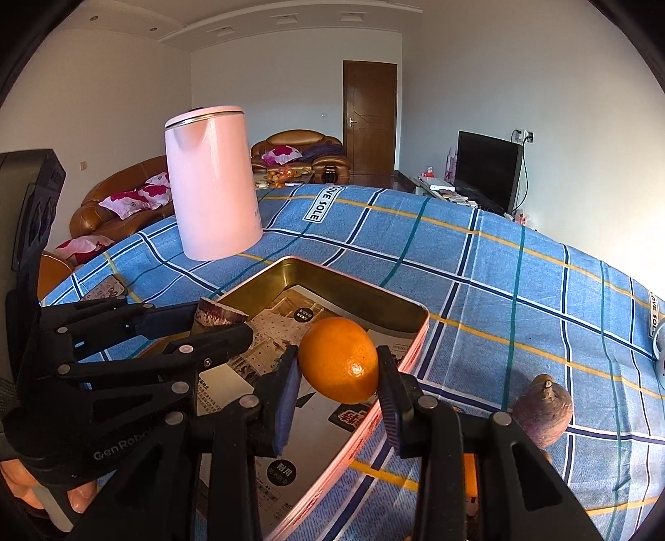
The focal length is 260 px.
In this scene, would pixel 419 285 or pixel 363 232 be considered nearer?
pixel 419 285

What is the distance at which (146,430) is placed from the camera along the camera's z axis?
0.182 feet

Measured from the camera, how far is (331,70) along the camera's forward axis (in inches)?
116.99

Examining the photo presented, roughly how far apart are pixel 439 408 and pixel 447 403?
12.1cm

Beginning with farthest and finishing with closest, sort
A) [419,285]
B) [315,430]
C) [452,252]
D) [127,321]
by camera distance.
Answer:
[452,252] > [419,285] > [315,430] > [127,321]

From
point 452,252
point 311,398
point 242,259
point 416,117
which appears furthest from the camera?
point 416,117

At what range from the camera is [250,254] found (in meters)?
0.350

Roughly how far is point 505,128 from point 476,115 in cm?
44.5

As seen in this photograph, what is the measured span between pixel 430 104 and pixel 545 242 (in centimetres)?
306.4

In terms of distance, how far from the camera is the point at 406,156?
3532 millimetres

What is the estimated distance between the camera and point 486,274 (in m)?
0.277

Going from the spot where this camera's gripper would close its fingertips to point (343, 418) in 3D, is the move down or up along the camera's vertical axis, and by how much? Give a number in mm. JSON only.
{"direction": "down", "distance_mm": 53}

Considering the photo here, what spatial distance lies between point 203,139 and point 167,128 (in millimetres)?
68

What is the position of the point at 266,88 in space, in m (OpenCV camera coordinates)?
(-1.097, -3.149, 3.063)

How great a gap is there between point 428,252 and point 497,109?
6.149ft

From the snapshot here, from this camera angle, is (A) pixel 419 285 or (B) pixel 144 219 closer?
(A) pixel 419 285

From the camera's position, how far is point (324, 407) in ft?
0.546

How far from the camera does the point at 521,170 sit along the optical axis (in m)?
1.153

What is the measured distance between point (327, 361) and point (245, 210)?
306mm

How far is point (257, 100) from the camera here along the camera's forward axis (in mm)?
3158

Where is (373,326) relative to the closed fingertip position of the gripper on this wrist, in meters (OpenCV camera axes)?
(0.033, 0.000, 0.099)

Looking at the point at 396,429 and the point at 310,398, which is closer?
the point at 396,429

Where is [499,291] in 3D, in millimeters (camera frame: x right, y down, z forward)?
(197, 5, 263)

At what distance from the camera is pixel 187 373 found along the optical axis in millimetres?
90

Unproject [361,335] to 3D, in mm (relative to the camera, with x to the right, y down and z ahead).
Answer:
(11, 20, 104)

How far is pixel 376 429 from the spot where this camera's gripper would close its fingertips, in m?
0.071

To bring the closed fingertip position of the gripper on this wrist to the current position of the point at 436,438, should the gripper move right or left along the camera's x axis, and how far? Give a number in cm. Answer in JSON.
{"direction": "right", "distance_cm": 2.5}
